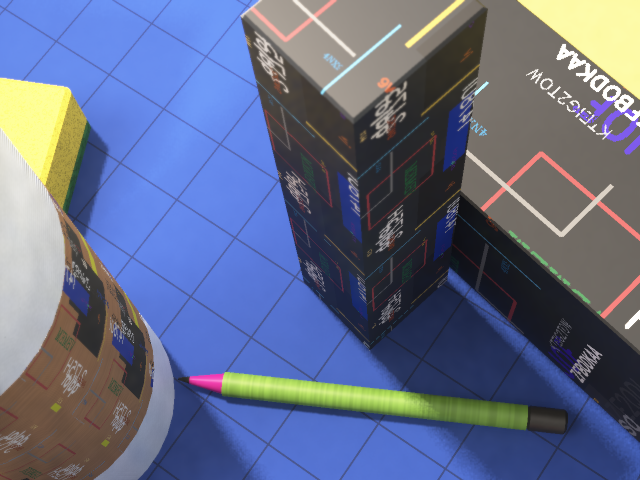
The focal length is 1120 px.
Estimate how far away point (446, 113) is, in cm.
28.9
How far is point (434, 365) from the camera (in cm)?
43.2
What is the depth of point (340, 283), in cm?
38.7
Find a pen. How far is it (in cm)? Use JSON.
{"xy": [384, 401], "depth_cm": 41.9}
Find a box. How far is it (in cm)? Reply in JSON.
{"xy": [369, 142], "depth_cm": 26.3}
